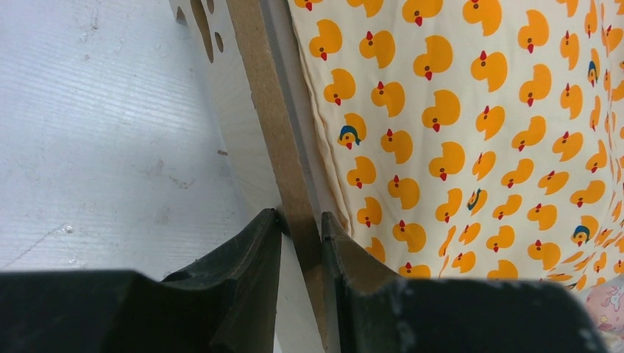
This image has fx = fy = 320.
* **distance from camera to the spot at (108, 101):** 22.7 centimetres
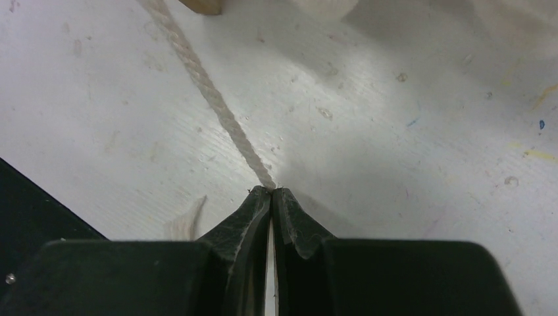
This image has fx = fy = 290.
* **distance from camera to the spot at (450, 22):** 14.5 centimetres
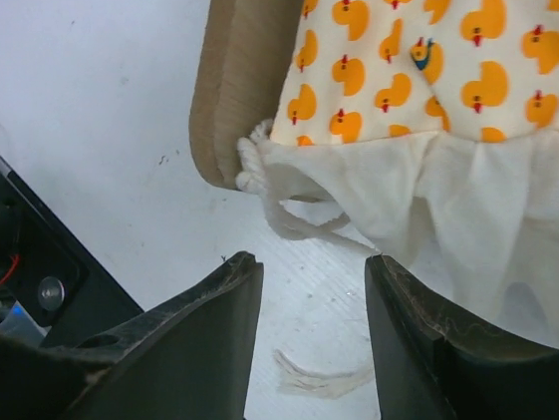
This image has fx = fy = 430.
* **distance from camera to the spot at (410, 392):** 7.9 centimetres
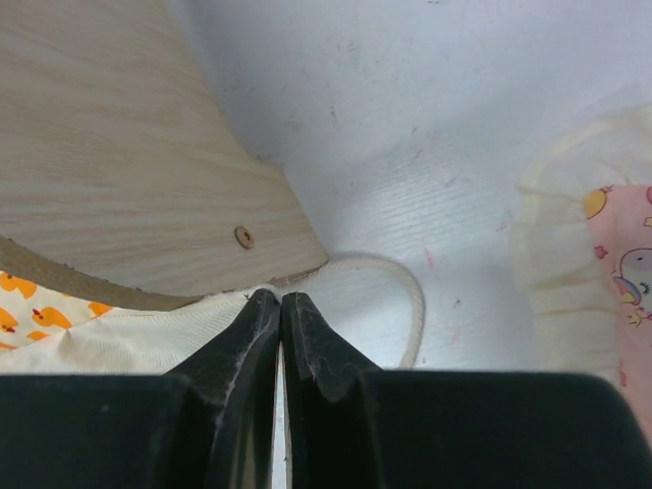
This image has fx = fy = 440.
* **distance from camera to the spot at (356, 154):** 28.9 centimetres
